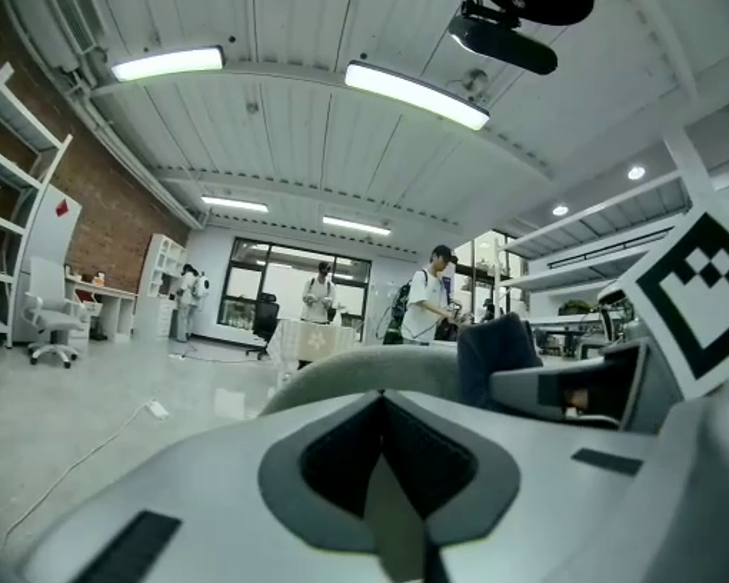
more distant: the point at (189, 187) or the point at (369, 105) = point at (189, 187)
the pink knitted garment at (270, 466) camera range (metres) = not in frame
